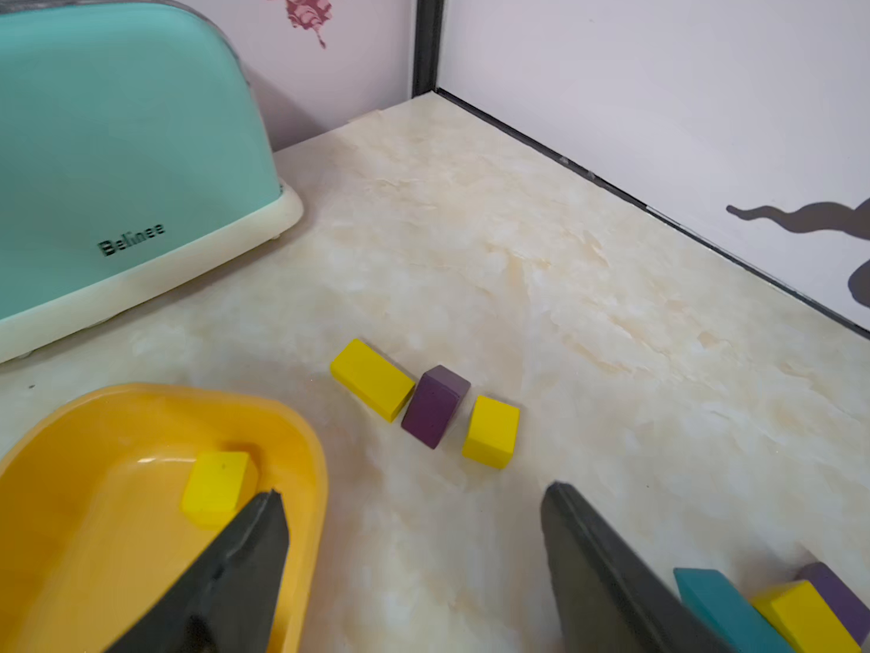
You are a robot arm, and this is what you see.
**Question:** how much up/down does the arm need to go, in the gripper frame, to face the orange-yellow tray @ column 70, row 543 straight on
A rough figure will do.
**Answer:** 13 cm down

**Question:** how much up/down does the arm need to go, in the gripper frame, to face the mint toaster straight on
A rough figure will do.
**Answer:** 5 cm up

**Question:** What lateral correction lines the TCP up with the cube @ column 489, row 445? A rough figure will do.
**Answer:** 5 cm right

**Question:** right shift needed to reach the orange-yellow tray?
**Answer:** no

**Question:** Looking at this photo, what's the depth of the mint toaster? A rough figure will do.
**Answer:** 25 cm

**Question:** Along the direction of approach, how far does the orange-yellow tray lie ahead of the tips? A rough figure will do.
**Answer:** 7 cm

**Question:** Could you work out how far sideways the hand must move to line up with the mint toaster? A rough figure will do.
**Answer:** 22 cm left

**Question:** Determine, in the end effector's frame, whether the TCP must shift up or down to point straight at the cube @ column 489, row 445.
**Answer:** down

